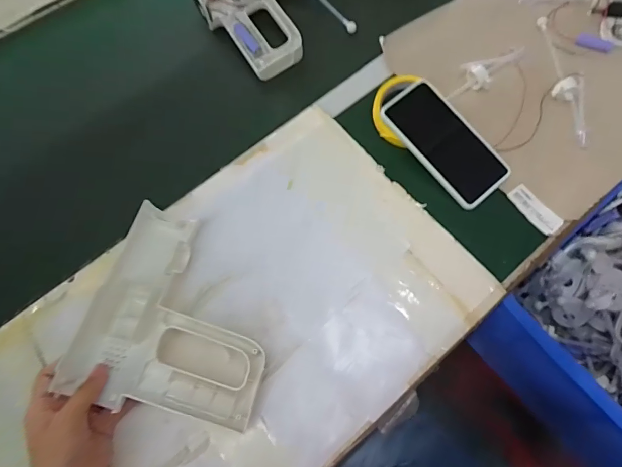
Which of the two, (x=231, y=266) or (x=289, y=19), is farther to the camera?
(x=289, y=19)

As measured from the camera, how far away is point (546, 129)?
502 mm

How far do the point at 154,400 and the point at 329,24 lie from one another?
54.2cm

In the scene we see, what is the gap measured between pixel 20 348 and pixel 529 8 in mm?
819

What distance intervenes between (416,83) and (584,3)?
31.2cm

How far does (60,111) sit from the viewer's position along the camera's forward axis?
2.689 ft

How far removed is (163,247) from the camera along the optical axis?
47.0 centimetres

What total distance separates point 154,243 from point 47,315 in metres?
0.167

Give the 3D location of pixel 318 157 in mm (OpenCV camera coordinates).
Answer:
(10, -98, 519)

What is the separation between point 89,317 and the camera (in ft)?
1.408

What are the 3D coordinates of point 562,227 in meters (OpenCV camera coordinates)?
(0.305, -0.007, 0.461)

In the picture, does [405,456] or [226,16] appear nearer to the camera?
[405,456]

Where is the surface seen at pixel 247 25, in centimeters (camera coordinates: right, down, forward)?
(-9.1, -30.5, 60.3)

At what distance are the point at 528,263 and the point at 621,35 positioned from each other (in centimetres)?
38.6

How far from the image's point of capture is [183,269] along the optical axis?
0.471 metres

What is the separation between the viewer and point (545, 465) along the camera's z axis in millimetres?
1037

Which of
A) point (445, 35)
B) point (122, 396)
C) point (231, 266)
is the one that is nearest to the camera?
point (122, 396)

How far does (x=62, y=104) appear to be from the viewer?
0.800 m

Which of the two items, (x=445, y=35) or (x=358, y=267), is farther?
(x=445, y=35)

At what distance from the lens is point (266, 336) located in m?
0.454

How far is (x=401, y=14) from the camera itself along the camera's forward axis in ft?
2.064

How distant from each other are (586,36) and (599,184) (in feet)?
0.779

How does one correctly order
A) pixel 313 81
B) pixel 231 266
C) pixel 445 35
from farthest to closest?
pixel 313 81, pixel 445 35, pixel 231 266
